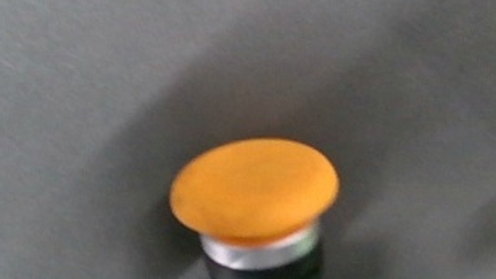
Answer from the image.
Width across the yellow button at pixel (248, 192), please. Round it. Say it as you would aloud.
Four centimetres.
